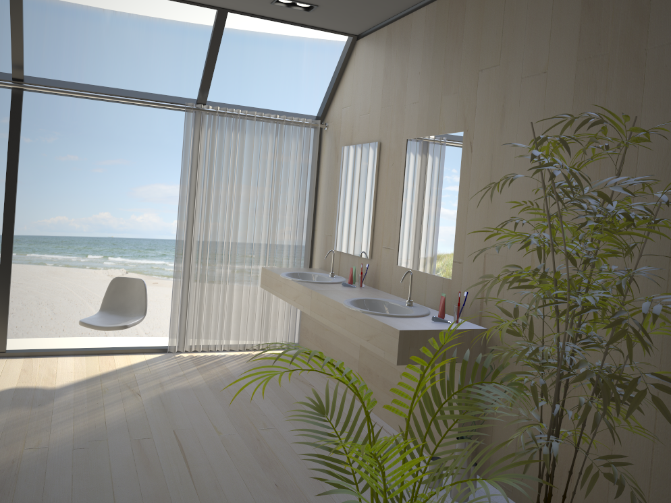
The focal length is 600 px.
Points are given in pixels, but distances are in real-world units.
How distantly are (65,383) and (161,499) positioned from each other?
1785 mm

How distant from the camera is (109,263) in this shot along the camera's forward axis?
14.5 meters

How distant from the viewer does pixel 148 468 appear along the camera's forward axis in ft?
9.88

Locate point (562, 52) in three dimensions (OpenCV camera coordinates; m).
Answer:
(1.06, -0.92, 2.73)

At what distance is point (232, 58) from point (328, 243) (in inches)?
433

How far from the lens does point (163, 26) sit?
14317mm

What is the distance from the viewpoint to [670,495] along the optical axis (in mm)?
2208

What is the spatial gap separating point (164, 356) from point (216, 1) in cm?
284

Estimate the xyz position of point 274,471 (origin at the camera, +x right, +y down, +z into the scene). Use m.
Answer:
(-0.31, 1.11, 3.09)

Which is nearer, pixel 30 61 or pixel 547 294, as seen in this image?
pixel 547 294

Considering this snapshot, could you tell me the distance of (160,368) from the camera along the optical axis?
15.3 feet

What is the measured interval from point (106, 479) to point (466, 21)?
3.09 meters

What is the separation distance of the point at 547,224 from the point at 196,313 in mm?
3715

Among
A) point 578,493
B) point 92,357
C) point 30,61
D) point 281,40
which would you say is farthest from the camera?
point 281,40

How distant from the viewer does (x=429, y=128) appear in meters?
3.76

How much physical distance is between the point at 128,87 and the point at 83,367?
37.0 ft

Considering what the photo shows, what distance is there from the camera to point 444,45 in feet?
11.9

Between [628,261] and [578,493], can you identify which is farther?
[578,493]

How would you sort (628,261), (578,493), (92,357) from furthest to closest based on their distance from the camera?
(92,357)
(578,493)
(628,261)

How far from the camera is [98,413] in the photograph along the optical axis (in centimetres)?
366

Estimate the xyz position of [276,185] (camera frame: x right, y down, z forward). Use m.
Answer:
(-0.52, -0.59, 5.25)

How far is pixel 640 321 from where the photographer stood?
2.33 metres
